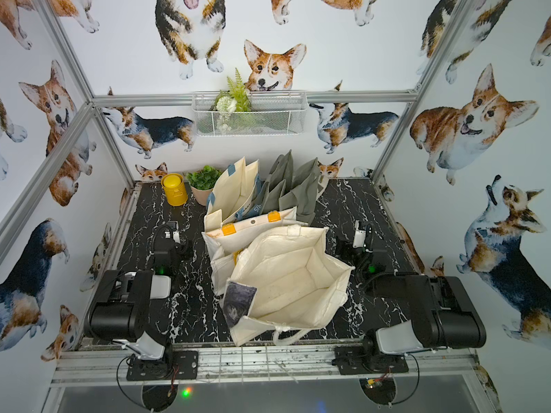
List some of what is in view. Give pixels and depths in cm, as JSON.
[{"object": "cream canvas bag with photo", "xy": [288, 283], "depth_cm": 91.0}, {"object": "yellow cylindrical canister", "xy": [173, 183], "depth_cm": 107.0}, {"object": "white wire mesh basket", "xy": [224, 114], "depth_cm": 85.6}, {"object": "fern and white flower", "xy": [238, 99], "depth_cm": 83.6}, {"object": "cream bag with blue print", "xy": [237, 189], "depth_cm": 109.4}, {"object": "grey-green canvas bag", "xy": [300, 186], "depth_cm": 82.1}]
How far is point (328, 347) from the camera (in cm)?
78.9
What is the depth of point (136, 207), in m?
1.15
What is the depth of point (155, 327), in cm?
82.7
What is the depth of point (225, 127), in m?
0.91
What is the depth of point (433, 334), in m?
0.44
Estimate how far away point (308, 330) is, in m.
0.73
